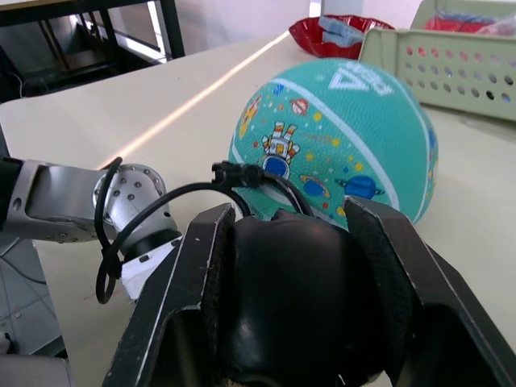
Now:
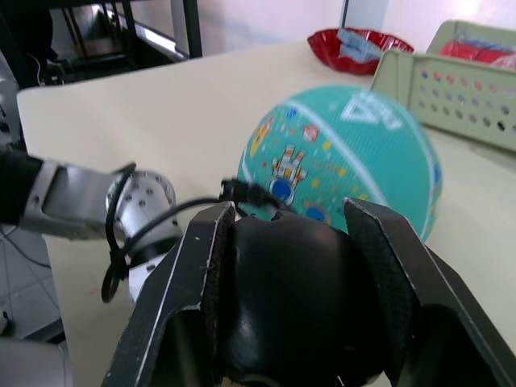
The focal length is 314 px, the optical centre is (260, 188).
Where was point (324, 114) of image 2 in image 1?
[312, 85]
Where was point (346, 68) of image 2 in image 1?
[330, 53]
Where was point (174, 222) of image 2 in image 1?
[166, 214]
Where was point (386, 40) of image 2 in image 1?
[368, 24]
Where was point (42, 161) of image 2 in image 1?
[21, 162]
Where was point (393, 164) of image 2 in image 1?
[387, 130]
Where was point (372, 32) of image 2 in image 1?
[353, 17]
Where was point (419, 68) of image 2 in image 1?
[403, 45]
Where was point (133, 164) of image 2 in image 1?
[119, 159]
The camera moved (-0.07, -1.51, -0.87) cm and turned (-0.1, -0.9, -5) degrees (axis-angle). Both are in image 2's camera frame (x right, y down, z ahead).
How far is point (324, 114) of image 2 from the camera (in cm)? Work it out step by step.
In image 1: (312, 85)
Lens distortion: small
Corrected for the turn = (312, 85) rotated by (0.1, 0.9, 5) degrees = (326, 89)
Shift in y = 89 - 114 = -25 px
Pixels from centre = 89 - 188 = -99 px
Depth = (focal length * move down - pixels from centre * move ahead) / shift = (314 * (-1.51) - (-99) * (-0.87)) / (-25) = (-474.14 - 86.13) / (-25) = -560.27 / (-25) = 22.4 cm
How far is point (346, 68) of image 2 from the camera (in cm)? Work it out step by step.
In image 1: (330, 53)
Lens distortion: small
Corrected for the turn = (330, 53) rotated by (0.1, 0.9, 5) degrees = (347, 59)
Shift in y = 59 - 68 = -9 px, too small to triangulate
Depth by eye ≈ 68.3 cm
